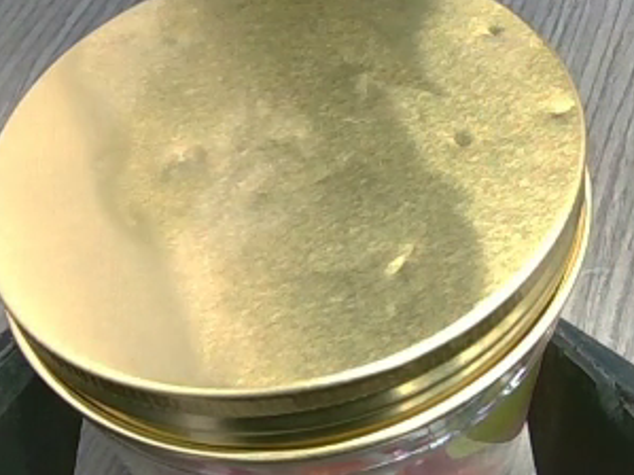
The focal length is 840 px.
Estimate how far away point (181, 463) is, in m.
0.100
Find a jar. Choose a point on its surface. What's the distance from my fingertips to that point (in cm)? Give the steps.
Where the fingertips would meet: at (309, 331), depth ≈ 14.9 cm
Jar: at (287, 208), depth ≈ 10.2 cm
Forward = object depth - fingertip depth = 10.2 - 14.9 = -4.7 cm
Right of the fingertips ≈ -0.2 cm
Down from the fingertips ≈ -2.1 cm
Straight-line distance = sqrt(forward^2 + right^2 + down^2) = sqrt((-4.7)^2 + (-0.2)^2 + (-2.1)^2) = 5.2 cm
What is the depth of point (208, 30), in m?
0.126
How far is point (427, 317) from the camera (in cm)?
9.1
